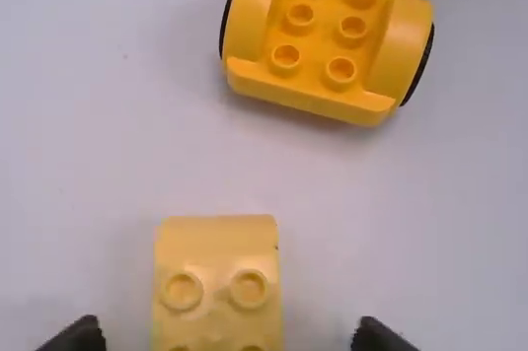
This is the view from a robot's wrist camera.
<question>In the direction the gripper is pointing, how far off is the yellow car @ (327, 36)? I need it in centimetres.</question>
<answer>approximately 5.6 centimetres</answer>
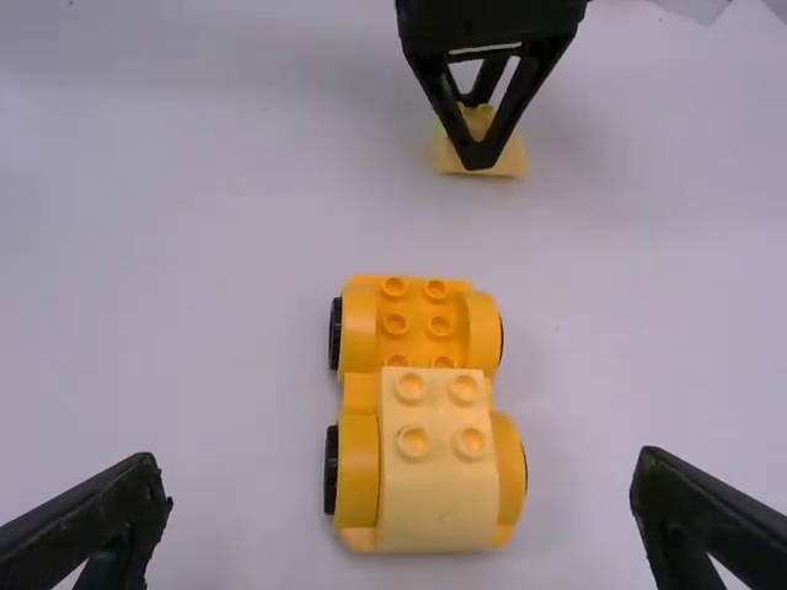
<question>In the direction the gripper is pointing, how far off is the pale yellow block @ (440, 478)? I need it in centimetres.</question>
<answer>approximately 2.6 centimetres</answer>
